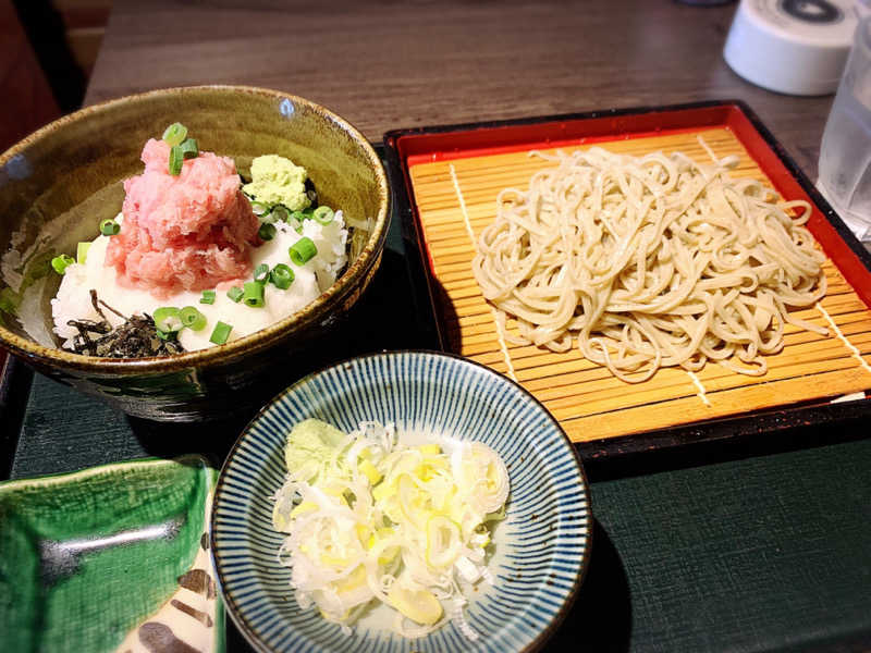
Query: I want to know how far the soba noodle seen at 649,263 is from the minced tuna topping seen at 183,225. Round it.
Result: Approximately 19 centimeters
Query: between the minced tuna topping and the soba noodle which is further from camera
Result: The soba noodle
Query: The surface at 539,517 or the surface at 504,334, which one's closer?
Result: The surface at 539,517
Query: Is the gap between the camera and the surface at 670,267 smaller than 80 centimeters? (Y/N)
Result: Y
